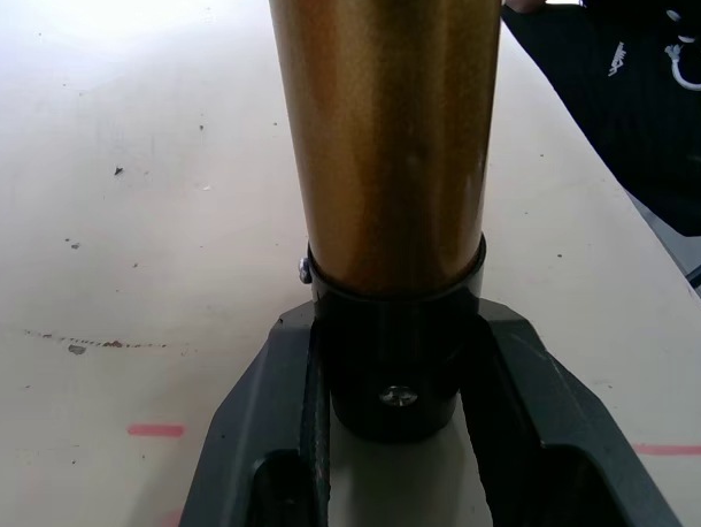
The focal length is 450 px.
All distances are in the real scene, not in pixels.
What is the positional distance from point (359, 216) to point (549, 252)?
0.10 m

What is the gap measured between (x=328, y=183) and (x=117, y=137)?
151mm

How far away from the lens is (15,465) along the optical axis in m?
0.09

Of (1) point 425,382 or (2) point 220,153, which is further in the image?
(2) point 220,153

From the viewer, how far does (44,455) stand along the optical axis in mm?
91

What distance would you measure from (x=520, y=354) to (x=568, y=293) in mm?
68

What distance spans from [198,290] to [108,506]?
0.180 feet

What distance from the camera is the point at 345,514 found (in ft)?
0.28

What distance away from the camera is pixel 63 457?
0.09 metres

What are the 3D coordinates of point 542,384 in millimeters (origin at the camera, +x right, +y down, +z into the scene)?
(27, 17, 64)

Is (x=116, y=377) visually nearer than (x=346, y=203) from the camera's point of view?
No

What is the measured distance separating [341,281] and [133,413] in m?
0.06

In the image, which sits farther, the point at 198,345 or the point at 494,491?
the point at 198,345

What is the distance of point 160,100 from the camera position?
0.639 feet

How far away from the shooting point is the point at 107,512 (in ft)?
0.28

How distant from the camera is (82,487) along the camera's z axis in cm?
8.7

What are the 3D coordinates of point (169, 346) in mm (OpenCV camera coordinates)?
(-45, 21, 111)

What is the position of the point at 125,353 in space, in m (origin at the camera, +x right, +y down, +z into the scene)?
(-0.055, 0.022, 0.109)

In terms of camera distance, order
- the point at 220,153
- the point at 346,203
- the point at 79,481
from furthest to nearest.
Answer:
1. the point at 220,153
2. the point at 79,481
3. the point at 346,203

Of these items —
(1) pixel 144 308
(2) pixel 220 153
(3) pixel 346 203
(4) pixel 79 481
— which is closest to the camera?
(3) pixel 346 203

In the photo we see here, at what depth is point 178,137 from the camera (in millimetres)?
175

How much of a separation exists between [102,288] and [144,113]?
0.10 meters

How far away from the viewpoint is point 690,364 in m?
0.11
